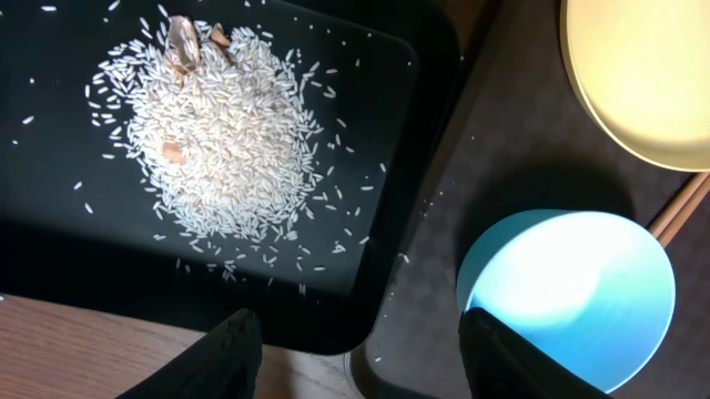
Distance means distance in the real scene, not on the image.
Point <528, 328> and point <479, 178> are 11.4 cm apart.
Seen from the camera, of point <361, 119> and point <677, 339> the further one is point <677, 339>.
The range from the camera to point <133, 204> is 20.9 cm.
Point <178, 58> appears at a camera distance of 18.9 cm.
In camera coordinates, point <479, 178> has a depth of 22.1 cm.
Point <528, 328> appears at a camera distance of 24.8 cm.
The 3D distance between point <192, 65> and point <677, 339> comes to 37.3 cm.
Looking through the camera, point <192, 65> is about 19.0 cm away.
